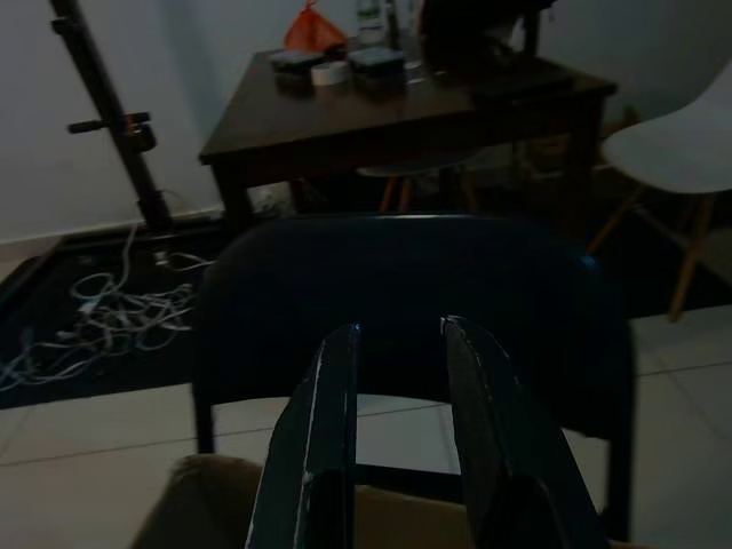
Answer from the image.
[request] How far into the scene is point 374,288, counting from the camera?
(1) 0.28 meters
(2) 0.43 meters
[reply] (2)
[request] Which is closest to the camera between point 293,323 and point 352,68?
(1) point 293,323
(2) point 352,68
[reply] (1)
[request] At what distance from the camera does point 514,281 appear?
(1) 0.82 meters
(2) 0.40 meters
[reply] (2)
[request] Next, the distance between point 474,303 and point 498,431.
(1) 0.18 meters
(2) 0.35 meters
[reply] (2)
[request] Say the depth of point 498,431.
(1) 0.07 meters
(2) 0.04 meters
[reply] (1)
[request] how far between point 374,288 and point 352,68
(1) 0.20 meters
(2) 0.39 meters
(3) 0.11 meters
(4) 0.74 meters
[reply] (4)
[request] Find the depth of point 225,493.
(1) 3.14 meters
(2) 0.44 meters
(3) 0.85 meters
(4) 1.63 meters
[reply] (2)
